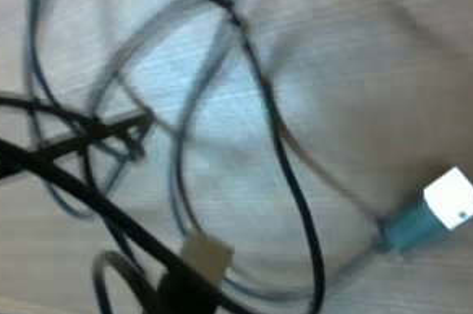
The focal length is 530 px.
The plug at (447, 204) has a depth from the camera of 0.17 m.
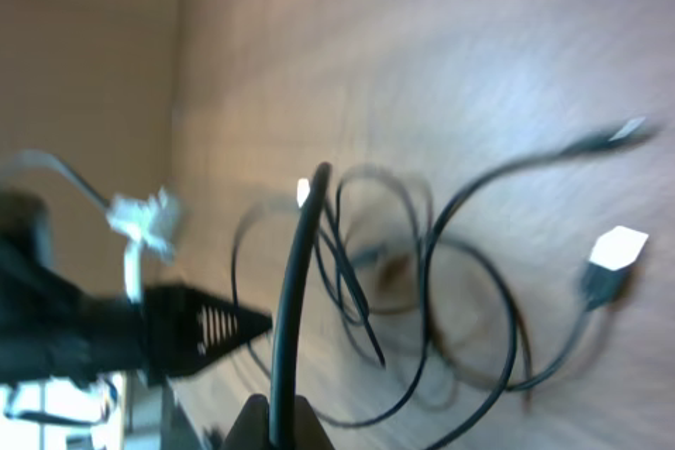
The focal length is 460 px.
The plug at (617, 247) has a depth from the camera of 0.20 m.
